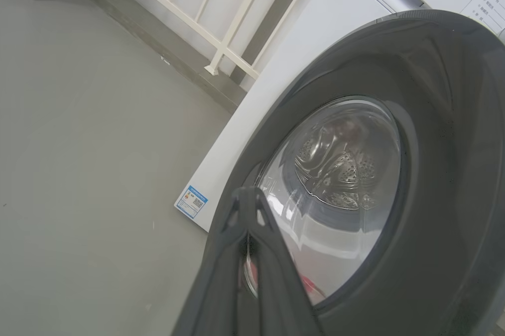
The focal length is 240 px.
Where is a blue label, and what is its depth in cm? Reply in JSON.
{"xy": [191, 201], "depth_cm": 73.2}
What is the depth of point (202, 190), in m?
0.698
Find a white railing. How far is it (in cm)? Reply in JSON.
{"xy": [227, 36], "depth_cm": 135.9}
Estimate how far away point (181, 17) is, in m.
1.373
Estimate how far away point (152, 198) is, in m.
0.774
